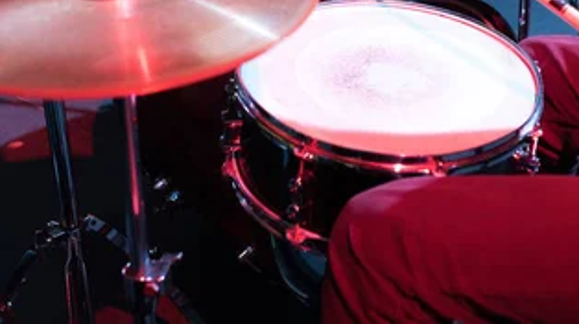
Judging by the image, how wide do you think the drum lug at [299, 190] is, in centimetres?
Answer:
2.1 centimetres.
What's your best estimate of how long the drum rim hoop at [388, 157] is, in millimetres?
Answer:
315 millimetres.
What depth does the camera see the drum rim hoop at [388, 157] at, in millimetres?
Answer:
1579 millimetres.
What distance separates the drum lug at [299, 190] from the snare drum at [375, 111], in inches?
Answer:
5.2 inches.
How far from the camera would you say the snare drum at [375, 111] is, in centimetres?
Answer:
168.2 centimetres.
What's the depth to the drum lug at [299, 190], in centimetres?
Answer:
162.2 centimetres.
